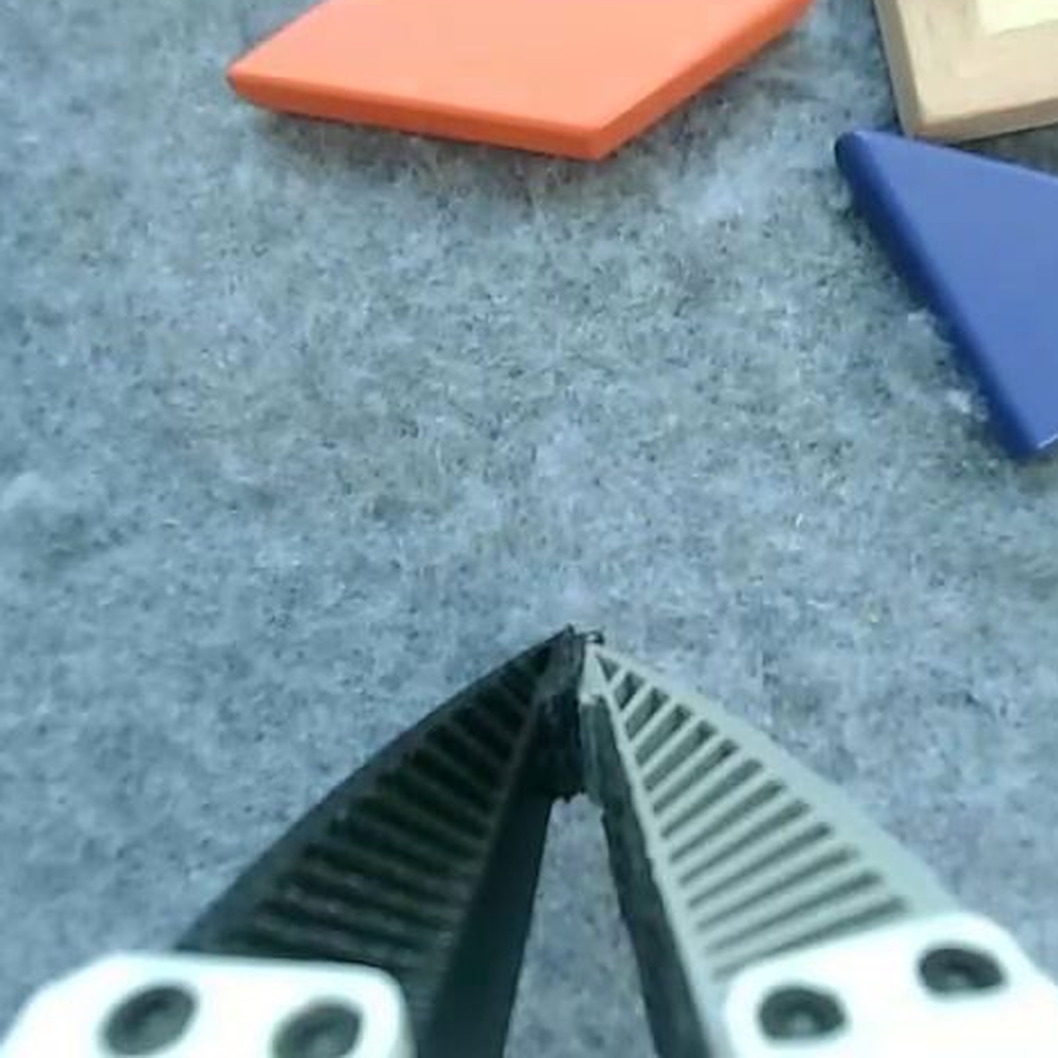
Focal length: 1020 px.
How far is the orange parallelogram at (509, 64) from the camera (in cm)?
12.7
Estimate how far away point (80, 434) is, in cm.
13.8
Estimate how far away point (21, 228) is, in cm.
14.0
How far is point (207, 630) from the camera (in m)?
0.135
